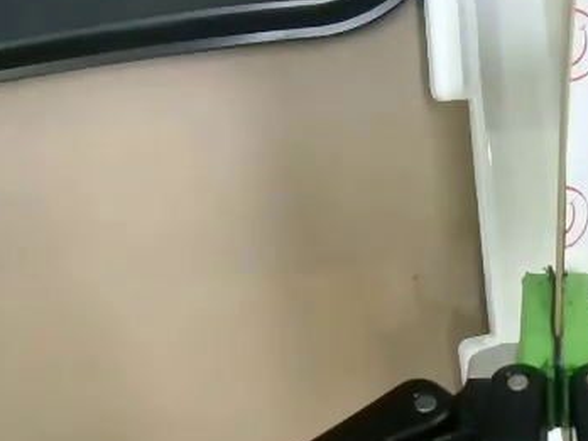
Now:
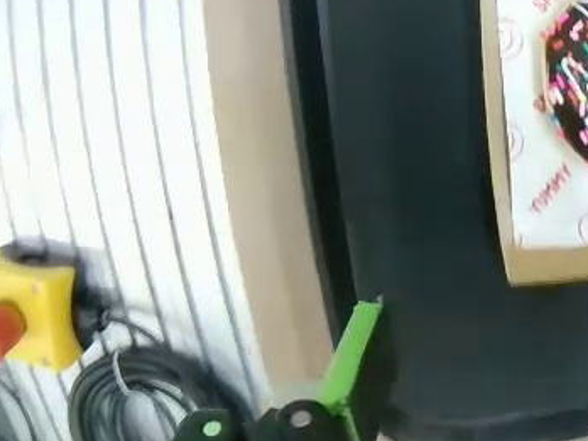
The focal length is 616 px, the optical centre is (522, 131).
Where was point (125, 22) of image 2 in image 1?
out of view
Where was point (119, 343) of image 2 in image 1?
out of view
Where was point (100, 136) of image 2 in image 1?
out of view
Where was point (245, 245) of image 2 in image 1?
out of view
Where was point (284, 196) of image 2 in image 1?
out of view
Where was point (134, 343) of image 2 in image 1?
out of view
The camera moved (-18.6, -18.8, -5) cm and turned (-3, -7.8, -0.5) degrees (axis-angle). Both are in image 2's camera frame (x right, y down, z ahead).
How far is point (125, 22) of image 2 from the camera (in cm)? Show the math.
Match in image 1: out of view, so can't triangulate
Estimated depth ≈ 35.3 cm
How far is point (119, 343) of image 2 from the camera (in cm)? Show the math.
Match in image 1: out of view, so can't triangulate
Estimated depth ≈ 37.1 cm
